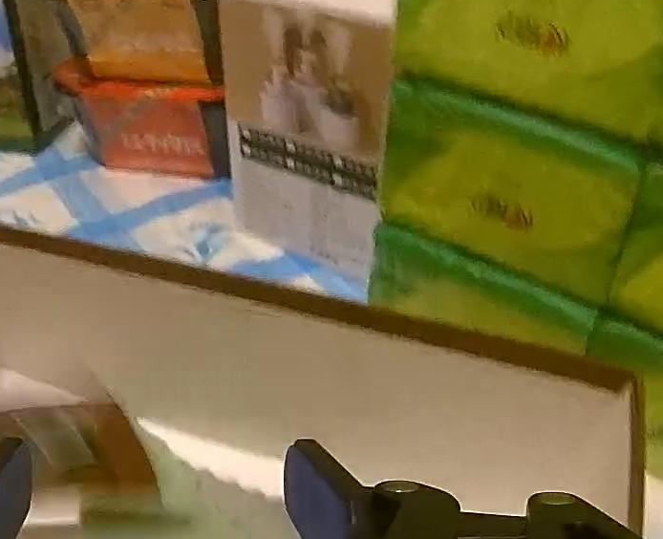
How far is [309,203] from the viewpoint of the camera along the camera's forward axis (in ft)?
1.54

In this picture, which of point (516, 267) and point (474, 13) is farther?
point (516, 267)

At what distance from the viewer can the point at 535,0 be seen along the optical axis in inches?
11.55

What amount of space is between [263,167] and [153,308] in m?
0.18

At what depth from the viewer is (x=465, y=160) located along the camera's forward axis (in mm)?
349

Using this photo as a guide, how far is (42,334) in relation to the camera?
362mm

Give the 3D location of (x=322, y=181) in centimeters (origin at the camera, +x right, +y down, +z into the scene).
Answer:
(-0.5, -5.6, 45.3)

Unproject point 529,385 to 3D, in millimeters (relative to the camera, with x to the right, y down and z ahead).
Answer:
(81, 45, 277)

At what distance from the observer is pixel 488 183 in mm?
348

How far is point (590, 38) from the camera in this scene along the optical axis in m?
0.29

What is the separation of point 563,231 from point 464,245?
0.184ft

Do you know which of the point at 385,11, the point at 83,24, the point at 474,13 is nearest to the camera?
the point at 474,13

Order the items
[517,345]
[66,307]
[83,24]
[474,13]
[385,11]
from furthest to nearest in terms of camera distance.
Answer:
[83,24], [385,11], [66,307], [474,13], [517,345]

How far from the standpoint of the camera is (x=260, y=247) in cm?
50.9

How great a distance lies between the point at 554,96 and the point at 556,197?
4.8 cm

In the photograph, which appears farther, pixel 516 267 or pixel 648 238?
pixel 516 267

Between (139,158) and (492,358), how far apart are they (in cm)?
39.8

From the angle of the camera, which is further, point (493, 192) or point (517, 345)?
point (493, 192)

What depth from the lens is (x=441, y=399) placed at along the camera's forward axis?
29.6 cm

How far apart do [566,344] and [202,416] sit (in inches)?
7.56

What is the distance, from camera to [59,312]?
1.131ft

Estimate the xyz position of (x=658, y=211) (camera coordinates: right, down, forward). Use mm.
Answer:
(152, -26, 304)

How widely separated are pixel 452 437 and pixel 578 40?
7.09 inches
